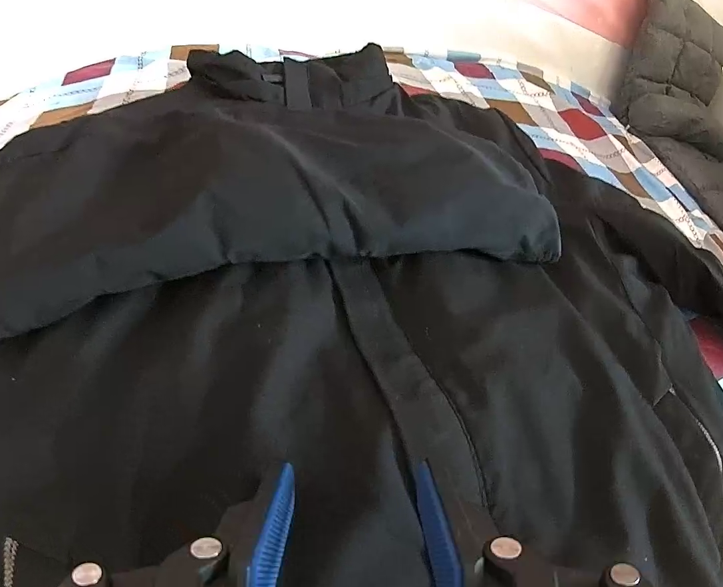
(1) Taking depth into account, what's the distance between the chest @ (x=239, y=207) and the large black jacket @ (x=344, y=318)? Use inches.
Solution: roughly 2.8in
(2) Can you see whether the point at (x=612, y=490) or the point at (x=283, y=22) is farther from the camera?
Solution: the point at (x=283, y=22)
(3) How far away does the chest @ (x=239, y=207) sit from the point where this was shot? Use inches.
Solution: roughly 7.2in
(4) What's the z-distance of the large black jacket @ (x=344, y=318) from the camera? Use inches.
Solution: roughly 7.5in
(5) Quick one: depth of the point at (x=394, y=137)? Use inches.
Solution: roughly 9.1in
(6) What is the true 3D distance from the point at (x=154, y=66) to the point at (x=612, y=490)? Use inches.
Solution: roughly 25.1in
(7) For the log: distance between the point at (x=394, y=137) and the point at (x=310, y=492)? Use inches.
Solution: roughly 7.7in
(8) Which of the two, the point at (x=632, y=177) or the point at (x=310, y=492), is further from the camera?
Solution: the point at (x=632, y=177)
